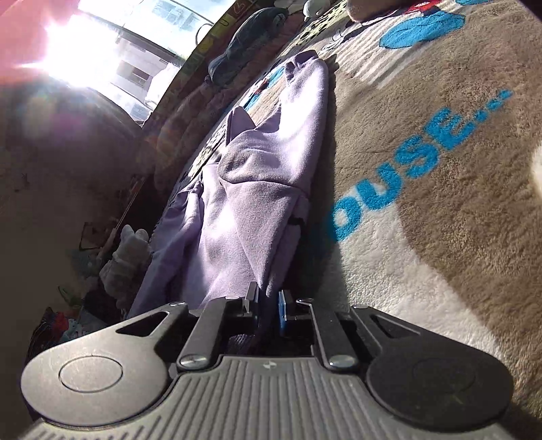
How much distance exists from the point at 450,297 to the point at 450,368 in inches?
1.72

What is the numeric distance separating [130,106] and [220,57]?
92.3cm

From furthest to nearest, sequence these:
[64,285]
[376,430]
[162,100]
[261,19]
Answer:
[162,100], [64,285], [261,19], [376,430]

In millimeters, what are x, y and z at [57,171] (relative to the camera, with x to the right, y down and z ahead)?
(-2054, -558, 1792)

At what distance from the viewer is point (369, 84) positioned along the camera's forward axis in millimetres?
199

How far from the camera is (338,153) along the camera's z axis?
19.3 centimetres

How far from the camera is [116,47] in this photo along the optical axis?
1311 millimetres

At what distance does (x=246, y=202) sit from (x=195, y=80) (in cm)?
170.3

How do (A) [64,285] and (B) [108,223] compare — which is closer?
(A) [64,285]

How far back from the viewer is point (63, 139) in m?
1.627

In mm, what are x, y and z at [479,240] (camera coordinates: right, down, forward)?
(87, 5, 77)

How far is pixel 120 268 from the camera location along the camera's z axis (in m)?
0.628

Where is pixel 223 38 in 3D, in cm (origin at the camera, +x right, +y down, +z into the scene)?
(-28.6, -124.2, 128.5)

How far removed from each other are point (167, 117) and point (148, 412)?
6.378ft

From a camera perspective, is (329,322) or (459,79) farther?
(459,79)

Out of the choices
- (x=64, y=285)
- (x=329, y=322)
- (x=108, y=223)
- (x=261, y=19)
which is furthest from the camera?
(x=108, y=223)

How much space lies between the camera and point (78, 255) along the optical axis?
5.240 ft

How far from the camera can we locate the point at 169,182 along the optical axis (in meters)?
1.518

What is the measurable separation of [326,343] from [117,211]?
2.391 m

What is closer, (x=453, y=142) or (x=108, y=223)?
(x=453, y=142)

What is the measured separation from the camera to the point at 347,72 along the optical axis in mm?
251

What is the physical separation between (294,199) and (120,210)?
91.04 inches

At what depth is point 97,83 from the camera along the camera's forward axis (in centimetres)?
144.0
